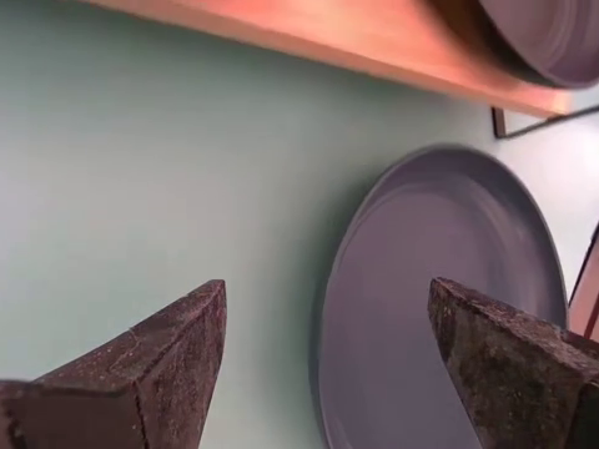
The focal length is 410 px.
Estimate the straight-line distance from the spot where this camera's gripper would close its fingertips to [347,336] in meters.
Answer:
0.083

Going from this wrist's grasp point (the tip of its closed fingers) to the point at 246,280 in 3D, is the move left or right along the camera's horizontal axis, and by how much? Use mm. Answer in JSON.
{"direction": "left", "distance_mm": 29}

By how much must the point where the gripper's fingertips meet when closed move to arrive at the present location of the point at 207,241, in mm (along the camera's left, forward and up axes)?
(43, 45, 13)

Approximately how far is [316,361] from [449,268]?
109 millimetres

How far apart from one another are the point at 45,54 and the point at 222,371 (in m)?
0.128

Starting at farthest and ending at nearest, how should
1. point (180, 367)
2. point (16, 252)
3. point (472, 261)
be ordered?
1. point (472, 261)
2. point (16, 252)
3. point (180, 367)

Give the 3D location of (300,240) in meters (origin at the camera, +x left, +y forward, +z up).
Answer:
(0.000, 0.179, -0.007)

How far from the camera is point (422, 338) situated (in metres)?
0.213

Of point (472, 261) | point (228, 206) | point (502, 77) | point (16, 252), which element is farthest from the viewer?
point (472, 261)

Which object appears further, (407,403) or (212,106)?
(407,403)

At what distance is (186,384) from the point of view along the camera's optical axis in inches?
3.02

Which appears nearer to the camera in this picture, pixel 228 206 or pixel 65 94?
pixel 65 94

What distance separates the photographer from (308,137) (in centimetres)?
18.9

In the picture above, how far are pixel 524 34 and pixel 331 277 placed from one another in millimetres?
154

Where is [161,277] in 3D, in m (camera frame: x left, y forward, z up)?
(0.050, 0.144, -0.019)

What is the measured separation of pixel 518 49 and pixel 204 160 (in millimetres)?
140

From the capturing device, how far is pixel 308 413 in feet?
0.571

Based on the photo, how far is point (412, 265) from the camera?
0.698 feet

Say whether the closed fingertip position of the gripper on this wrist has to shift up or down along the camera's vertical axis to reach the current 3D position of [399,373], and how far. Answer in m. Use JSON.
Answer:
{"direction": "down", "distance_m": 0.054}

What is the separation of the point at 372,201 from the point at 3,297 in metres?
0.146

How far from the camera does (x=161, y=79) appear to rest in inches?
6.03

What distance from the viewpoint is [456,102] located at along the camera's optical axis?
255 millimetres

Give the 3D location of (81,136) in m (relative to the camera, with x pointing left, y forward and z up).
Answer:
(0.074, 0.134, 0.030)

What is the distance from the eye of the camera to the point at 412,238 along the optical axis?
214mm

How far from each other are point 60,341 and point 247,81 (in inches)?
4.83

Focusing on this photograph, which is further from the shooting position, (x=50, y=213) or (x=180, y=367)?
(x=50, y=213)

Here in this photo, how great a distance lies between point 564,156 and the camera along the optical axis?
0.330 metres
